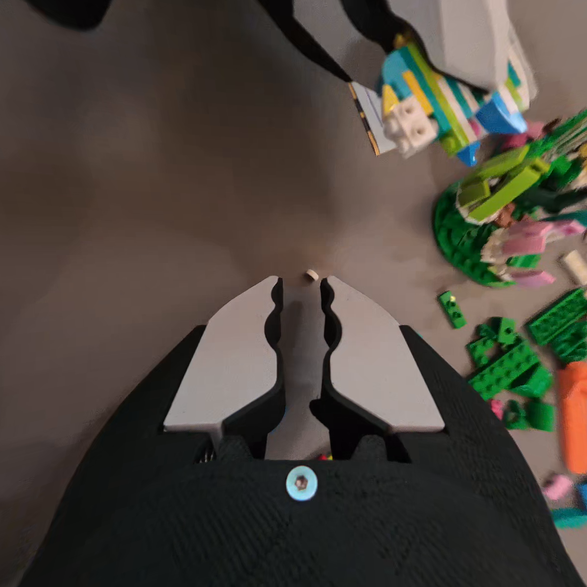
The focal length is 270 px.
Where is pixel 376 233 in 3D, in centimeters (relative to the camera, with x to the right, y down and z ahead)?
(5.3, -3.7, 16.8)

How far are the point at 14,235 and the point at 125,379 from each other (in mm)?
95

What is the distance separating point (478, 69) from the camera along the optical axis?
0.087 metres

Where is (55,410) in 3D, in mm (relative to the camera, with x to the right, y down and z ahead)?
(-124, 62, 146)

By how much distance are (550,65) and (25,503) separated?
418 mm

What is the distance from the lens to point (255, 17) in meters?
0.167

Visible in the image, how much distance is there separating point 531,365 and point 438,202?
121mm

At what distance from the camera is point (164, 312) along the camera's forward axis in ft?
0.505

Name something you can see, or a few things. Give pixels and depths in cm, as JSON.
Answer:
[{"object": "green round build", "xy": [470, 239], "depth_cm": 16.6}, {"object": "tiny cream stud", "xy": [311, 275], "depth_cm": 15.9}, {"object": "grey table", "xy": [157, 201], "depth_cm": 15.7}]

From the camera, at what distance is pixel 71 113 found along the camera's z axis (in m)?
0.155

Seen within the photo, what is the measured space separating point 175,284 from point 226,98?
0.114m

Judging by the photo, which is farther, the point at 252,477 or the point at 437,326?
the point at 437,326

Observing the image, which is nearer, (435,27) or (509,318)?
(435,27)

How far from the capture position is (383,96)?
0.307 ft

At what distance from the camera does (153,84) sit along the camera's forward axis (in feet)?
0.523

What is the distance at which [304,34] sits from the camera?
0.129 metres

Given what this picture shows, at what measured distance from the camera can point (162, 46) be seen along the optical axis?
0.161 metres

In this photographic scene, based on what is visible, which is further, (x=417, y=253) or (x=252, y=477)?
(x=417, y=253)
